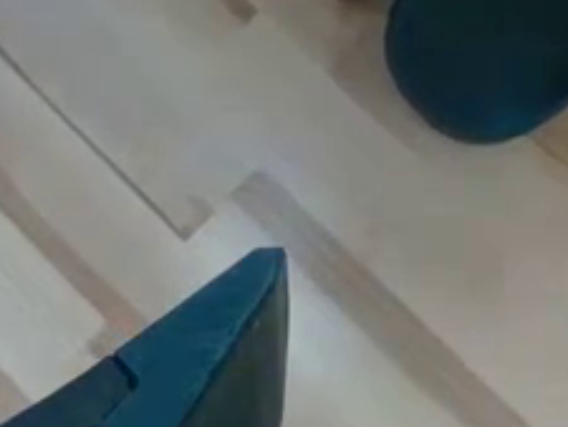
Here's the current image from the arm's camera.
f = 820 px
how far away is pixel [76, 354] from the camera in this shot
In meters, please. About 0.34 meters.
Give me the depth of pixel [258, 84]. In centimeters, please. About 33 centimeters from the camera.
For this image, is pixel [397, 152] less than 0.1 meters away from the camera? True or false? false
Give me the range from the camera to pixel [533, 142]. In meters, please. I'd say 0.32 meters.
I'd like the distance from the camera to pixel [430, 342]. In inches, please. I'd estimate 13 inches.
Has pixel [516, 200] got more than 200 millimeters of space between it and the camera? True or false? true
